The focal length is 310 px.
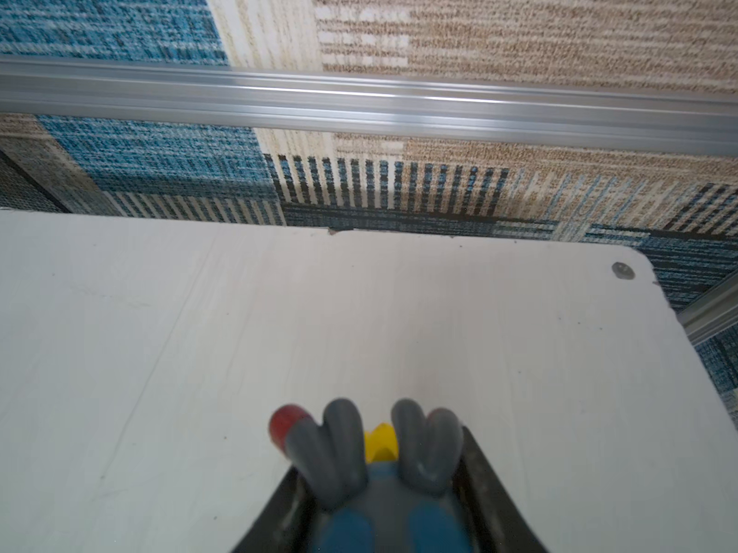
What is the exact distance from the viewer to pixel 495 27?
205 mm

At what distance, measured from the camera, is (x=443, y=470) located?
64mm

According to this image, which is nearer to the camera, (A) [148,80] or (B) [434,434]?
(B) [434,434]

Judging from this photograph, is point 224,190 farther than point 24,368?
Yes

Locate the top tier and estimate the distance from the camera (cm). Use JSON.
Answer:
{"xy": [192, 335], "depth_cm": 16.2}

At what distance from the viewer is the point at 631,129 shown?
21.1 centimetres

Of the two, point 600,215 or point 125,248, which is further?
point 600,215

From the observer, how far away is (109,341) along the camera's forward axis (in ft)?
0.53

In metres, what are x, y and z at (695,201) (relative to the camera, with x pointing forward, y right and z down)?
(0.288, 0.326, -0.070)

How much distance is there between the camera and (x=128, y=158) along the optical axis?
1.137ft

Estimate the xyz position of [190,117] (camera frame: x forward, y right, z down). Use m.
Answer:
(0.252, -0.138, -0.117)

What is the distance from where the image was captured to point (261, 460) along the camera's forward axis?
0.13 m

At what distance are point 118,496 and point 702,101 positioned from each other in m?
0.40

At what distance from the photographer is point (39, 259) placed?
0.634 feet

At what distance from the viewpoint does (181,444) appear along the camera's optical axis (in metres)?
0.14

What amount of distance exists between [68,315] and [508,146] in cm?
32.7

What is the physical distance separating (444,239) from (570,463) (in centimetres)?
12.0

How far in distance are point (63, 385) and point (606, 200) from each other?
42.9cm
